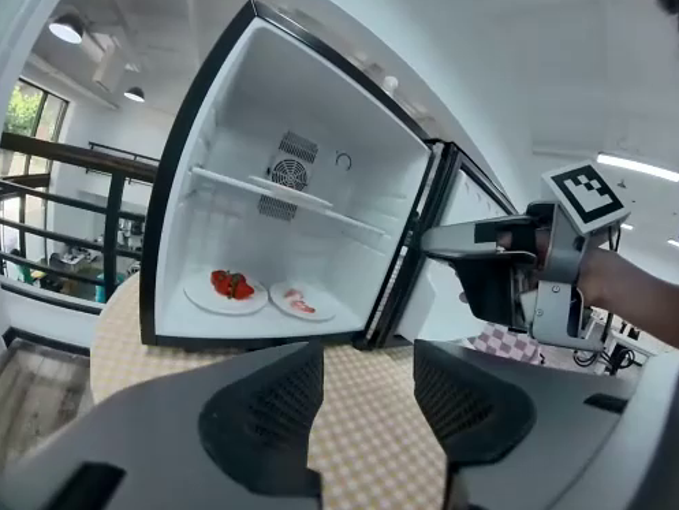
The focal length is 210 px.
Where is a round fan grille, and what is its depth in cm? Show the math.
Pixel: (288, 171)
Edge pixels: (273, 167), (307, 179)
Apparent span = sqrt((307 - 273)**2 + (179 - 167)**2) = 36 px
Actual span ~ 8.0 cm
Distance = focal length * actual span / apparent span = 210 * 8.0 / 36 = 46.7 cm
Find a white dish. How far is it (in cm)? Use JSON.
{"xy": [316, 298], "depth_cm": 46.2}
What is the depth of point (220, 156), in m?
0.350
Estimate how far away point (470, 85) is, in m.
1.623
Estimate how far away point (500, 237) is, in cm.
16.0
